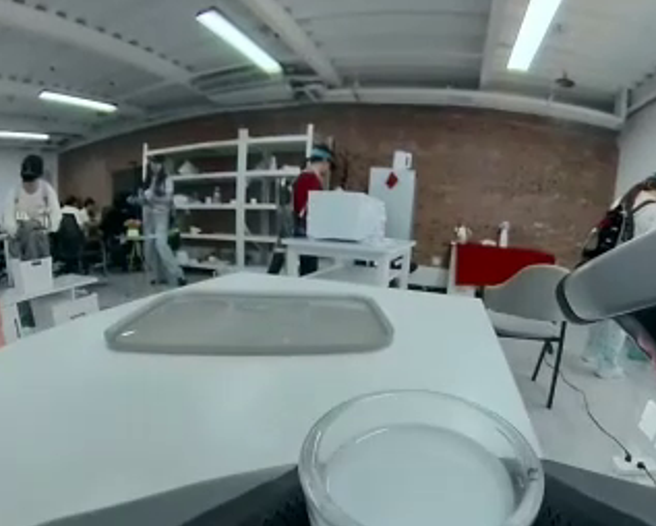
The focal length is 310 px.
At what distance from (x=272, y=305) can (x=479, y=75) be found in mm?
4212

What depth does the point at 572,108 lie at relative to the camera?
2765mm

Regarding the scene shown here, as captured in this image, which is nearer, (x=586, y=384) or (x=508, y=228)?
(x=586, y=384)

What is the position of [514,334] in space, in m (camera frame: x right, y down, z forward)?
(0.947, 0.359, 1.387)

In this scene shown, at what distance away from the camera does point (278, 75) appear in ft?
12.875

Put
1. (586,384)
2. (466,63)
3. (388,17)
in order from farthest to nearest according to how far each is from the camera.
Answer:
1. (466,63)
2. (388,17)
3. (586,384)

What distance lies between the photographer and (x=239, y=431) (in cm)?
21.1

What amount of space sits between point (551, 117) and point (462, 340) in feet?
14.223

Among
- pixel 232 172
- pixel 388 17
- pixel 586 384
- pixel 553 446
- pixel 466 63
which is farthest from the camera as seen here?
pixel 232 172

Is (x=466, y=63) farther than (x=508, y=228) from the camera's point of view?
No

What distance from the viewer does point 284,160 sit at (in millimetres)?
4489

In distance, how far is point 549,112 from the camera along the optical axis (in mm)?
3020

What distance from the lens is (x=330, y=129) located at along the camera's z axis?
4372 millimetres

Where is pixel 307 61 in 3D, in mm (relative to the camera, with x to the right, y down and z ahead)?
(-328, -2327, 3456)

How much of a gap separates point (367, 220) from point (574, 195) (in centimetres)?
332.5

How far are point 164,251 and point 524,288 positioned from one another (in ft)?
13.045

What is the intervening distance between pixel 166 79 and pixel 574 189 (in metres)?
5.667

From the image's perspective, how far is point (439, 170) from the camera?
12.789 ft

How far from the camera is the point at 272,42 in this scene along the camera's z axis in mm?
3351

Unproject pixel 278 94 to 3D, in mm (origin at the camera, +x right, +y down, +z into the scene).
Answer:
(-756, -2329, 4276)

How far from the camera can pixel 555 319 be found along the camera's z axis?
1.232m

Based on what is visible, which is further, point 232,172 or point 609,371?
point 232,172

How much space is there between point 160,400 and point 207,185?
514.7 cm
